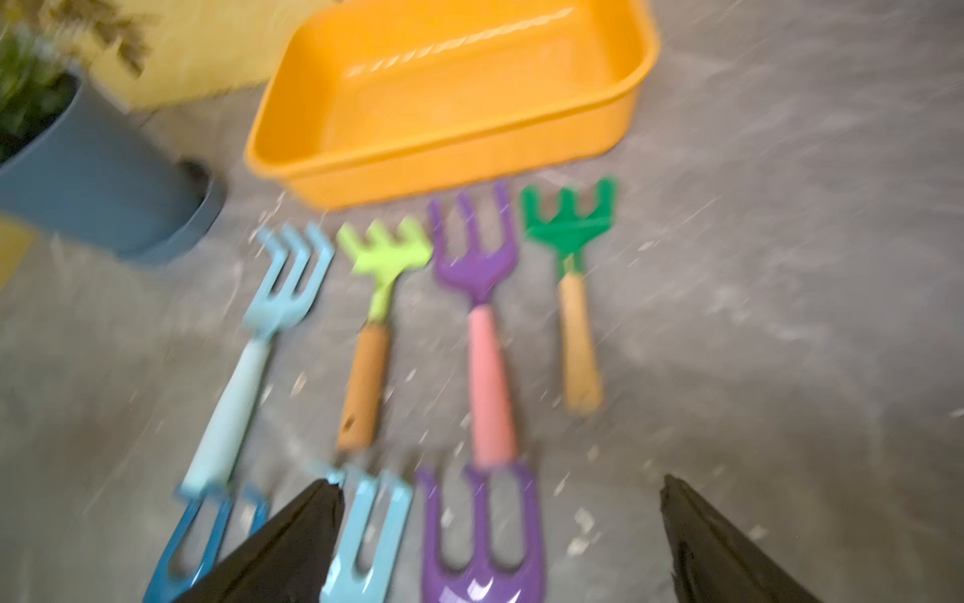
sideways move needed to align with the light blue hand rake at pixel (276, 310)? Left 189 millimeters
How far the fingers are from the pink handle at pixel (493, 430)? 117 millimeters
How far does the TCP still need to travel forward to reach the level of the light blue hand rake at pixel (276, 310)? 200 millimeters
